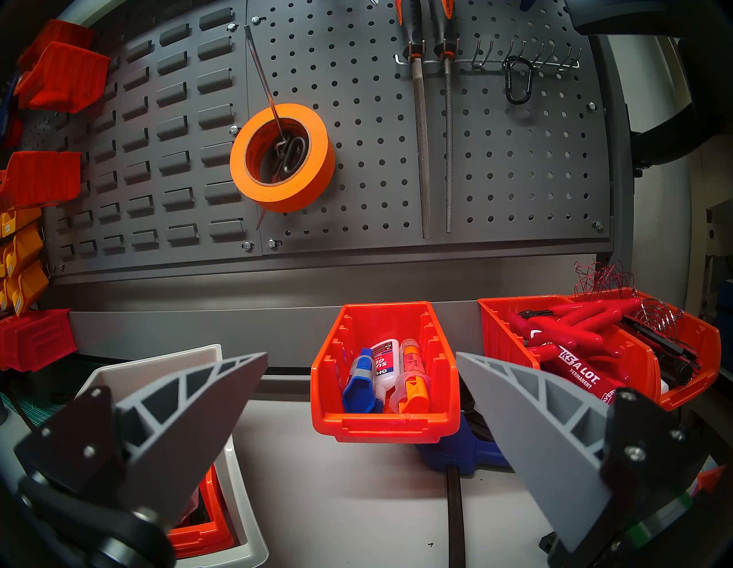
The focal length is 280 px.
Question: What depth does the camera see pixel (x=160, y=44) at? Give it in inches. Leave out the unit.
Answer: 12.6

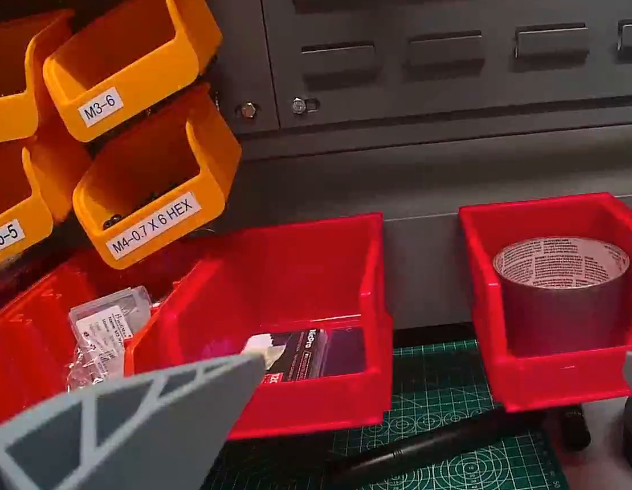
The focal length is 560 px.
Question: What depth does the camera see pixel (x=109, y=159) at? Give it in inches. Leave out the unit.
Answer: 15.2

